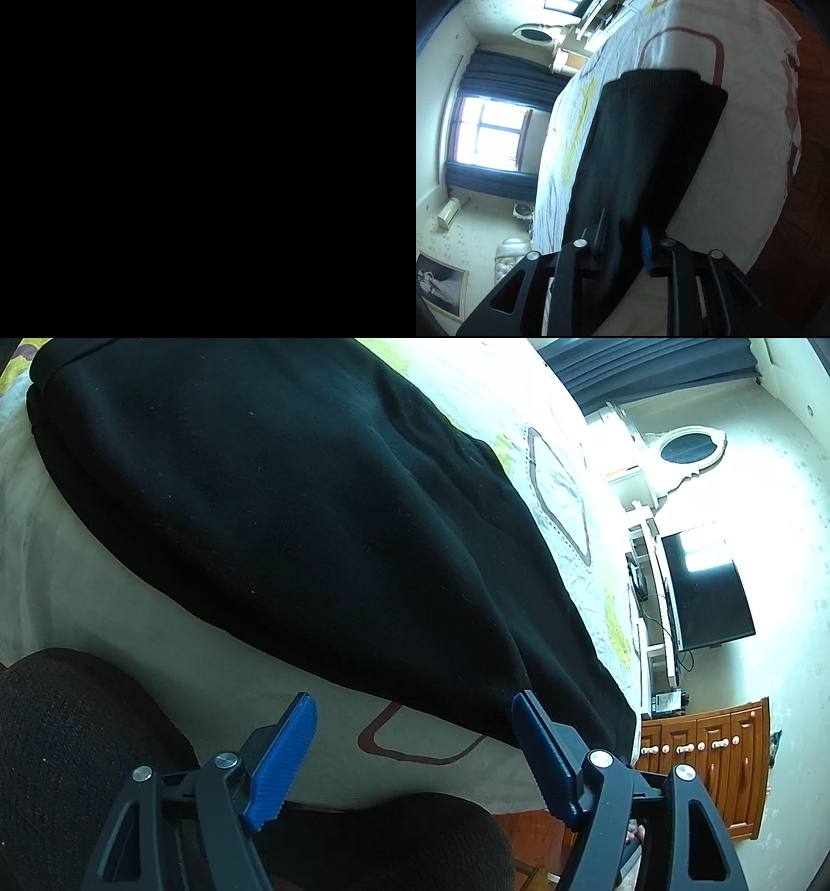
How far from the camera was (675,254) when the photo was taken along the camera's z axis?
0.213ft

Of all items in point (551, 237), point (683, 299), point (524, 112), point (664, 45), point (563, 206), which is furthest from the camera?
point (524, 112)

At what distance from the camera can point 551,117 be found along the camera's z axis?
1356 millimetres

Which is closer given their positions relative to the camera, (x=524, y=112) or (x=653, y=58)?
(x=653, y=58)

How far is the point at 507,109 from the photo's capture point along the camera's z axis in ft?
7.499

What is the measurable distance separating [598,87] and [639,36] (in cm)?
11.9

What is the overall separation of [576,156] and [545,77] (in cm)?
300.2

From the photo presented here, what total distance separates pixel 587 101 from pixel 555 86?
2.869 metres

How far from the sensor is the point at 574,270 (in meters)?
0.055

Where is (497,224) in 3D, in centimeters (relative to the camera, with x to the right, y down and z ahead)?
(-223.9, 92.1, 199.7)

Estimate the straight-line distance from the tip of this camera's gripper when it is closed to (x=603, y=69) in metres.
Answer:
0.278

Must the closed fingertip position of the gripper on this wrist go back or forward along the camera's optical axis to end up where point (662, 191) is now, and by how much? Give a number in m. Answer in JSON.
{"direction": "back", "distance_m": 0.030}

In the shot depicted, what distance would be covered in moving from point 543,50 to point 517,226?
331.4 centimetres

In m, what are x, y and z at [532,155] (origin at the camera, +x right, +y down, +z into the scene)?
(-1.835, -0.341, 2.747)

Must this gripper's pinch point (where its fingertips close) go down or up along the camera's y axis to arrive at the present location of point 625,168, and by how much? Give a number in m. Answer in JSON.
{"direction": "up", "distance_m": 0.039}

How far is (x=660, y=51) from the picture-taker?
122 millimetres

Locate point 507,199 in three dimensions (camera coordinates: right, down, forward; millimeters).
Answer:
(-2398, 542, 2538)

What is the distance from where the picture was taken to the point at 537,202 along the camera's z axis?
3.958 ft

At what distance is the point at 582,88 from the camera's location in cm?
38.7

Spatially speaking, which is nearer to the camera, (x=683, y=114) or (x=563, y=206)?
(x=683, y=114)

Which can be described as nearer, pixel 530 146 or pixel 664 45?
pixel 664 45

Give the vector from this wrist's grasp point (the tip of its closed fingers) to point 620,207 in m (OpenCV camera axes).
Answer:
(-0.005, -0.010, -0.011)

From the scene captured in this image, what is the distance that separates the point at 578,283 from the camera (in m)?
0.050

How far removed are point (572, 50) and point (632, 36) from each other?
1.986m

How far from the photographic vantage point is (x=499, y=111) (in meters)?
2.198

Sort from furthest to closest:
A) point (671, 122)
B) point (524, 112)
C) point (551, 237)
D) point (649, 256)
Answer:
point (524, 112) → point (551, 237) → point (671, 122) → point (649, 256)

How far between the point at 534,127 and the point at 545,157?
6.774 ft
